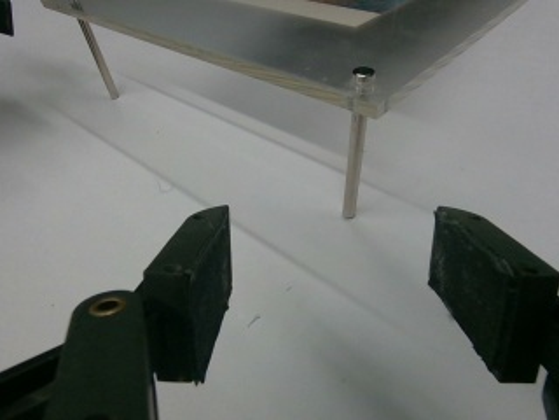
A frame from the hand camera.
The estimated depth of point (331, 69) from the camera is 14 cm.
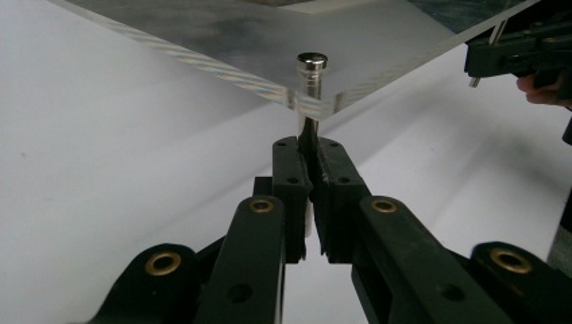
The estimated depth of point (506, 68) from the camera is 22 cm.
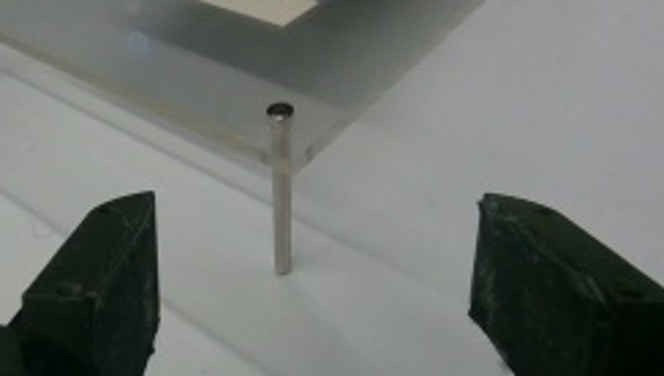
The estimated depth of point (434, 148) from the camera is 25 cm.
